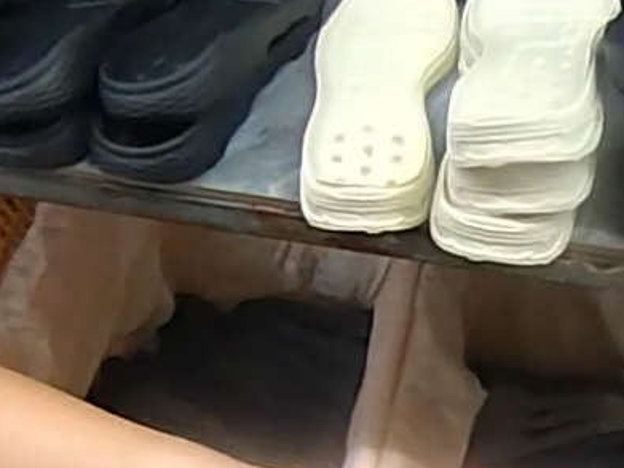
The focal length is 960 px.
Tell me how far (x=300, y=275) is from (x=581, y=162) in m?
0.943

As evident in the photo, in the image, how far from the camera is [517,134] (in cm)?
50.8

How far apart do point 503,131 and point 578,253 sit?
5.19 inches

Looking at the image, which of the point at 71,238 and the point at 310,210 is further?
the point at 71,238

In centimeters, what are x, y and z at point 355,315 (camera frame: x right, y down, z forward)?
(6.4, 12.1, 142.5)

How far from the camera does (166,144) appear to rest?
62.8cm

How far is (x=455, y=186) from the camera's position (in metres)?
0.559

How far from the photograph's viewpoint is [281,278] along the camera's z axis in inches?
57.65

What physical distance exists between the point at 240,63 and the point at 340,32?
0.361 feet

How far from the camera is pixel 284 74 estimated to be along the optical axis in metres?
0.739

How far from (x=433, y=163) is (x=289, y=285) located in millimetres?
858

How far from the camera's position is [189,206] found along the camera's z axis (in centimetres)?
67.9

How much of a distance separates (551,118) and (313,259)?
0.960 meters

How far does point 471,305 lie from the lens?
1.432 m

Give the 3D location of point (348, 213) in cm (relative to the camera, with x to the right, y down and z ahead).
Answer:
(2.3, -1.3, 58.9)

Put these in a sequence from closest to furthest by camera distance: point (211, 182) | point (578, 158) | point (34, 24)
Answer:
point (578, 158)
point (211, 182)
point (34, 24)

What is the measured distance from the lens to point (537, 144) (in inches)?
19.97

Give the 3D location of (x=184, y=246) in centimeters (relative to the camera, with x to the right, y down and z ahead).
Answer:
(-19.6, 1.9, 149.4)

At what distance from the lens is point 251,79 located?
27.41 inches

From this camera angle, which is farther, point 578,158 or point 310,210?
point 310,210

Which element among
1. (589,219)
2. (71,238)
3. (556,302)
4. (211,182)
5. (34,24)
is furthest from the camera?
(556,302)

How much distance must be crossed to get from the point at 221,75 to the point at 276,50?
0.266ft

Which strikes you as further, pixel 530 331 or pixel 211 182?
pixel 530 331
